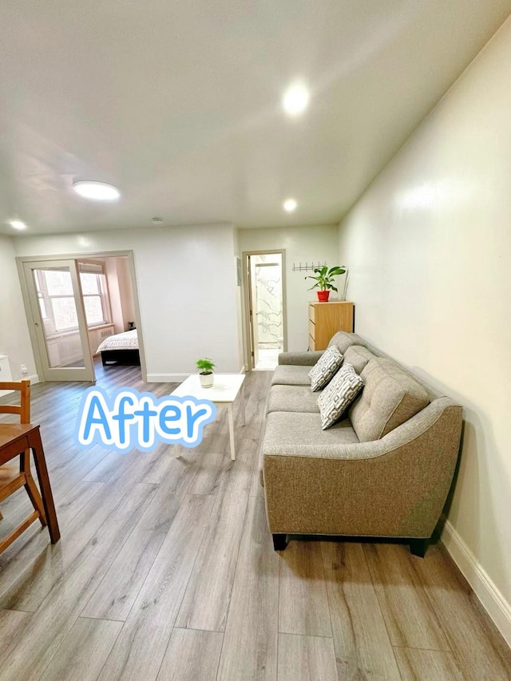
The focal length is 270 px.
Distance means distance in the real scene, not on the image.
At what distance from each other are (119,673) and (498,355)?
189cm

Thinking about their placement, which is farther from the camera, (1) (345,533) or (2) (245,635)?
(1) (345,533)

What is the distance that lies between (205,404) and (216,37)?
90.6 inches

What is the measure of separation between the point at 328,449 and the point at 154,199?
2858 millimetres

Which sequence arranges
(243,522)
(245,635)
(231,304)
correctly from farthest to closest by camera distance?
(231,304), (243,522), (245,635)

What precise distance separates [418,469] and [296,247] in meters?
3.77

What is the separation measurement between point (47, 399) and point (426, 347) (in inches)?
182

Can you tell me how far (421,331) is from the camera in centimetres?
170

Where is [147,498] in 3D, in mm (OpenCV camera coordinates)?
(-757, 1106, 1902)

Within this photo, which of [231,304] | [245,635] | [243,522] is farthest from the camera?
[231,304]

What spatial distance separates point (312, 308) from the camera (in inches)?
140

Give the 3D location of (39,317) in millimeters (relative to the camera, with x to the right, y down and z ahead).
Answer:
(-3578, -384, 4504)

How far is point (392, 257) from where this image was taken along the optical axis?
213 cm

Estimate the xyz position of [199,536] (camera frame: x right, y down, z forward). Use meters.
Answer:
(-0.33, 1.14, 1.58)

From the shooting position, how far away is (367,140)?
186 centimetres

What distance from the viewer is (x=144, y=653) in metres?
1.07

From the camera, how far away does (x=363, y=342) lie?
2.75 metres

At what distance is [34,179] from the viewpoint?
2191 mm

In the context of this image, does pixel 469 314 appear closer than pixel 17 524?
Yes

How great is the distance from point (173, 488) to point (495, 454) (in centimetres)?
191

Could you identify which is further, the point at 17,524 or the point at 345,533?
the point at 17,524

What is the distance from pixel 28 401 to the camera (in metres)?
1.57

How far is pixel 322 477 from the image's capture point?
1.31 m
